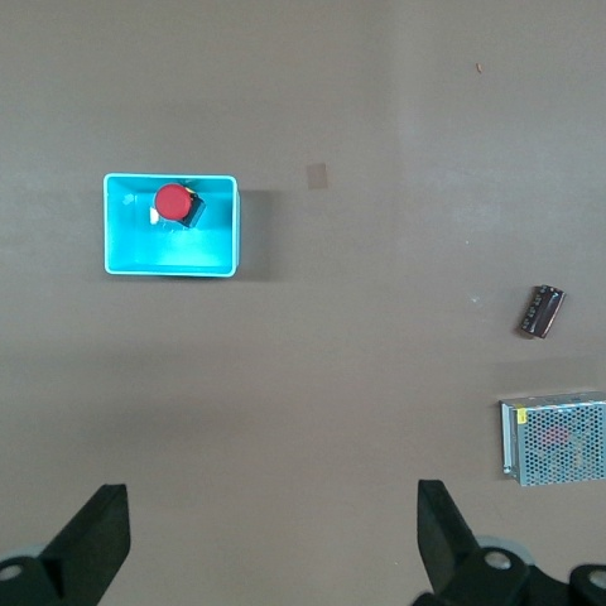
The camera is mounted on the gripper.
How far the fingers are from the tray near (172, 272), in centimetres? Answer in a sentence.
The tray near (172, 272) sits 41.7 centimetres from the gripper's fingertips.

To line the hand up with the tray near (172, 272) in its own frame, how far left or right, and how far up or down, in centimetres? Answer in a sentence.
To center the tray near (172, 272) on the tool axis, the gripper moves 14.0 centimetres to the left and 6.9 centimetres up.

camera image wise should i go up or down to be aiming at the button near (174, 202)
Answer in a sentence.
In the gripper's camera frame, the direction toward the button near (174, 202) is up.

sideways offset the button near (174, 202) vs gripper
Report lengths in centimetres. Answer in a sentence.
Taken left-right from the claw, the button near (174, 202) is located 13.1 centimetres to the left.

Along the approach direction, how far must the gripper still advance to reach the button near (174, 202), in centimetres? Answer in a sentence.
Along where the gripper points, the separation between its tips and the button near (174, 202) is 37.1 centimetres.

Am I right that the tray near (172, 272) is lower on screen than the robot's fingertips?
No.

